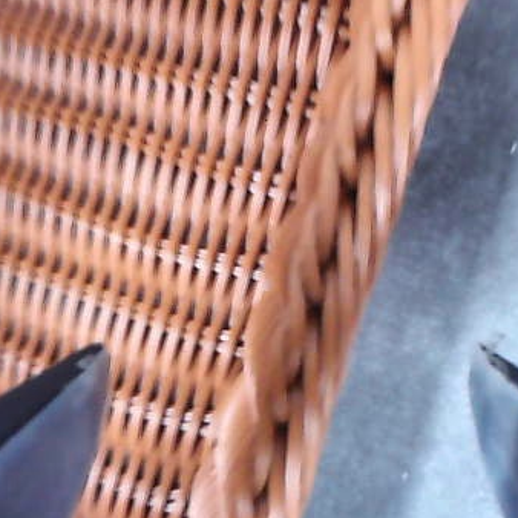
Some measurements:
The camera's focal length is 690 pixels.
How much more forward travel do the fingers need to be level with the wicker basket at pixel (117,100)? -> 8.5 cm
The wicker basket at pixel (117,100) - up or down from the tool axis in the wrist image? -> up
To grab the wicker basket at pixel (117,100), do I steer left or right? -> left
